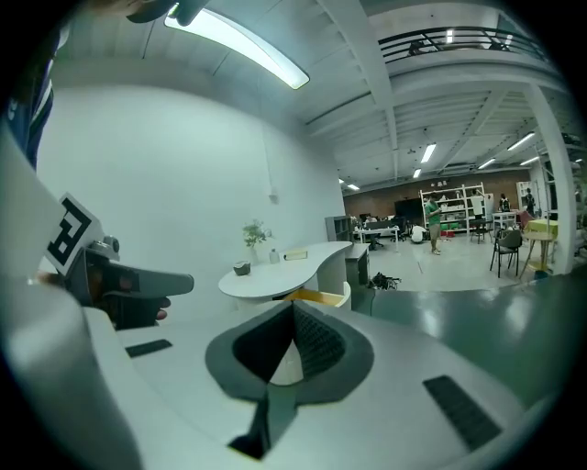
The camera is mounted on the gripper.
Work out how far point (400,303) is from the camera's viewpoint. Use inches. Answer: 46.6
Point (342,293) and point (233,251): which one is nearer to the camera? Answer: point (233,251)
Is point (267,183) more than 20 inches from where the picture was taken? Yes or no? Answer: Yes
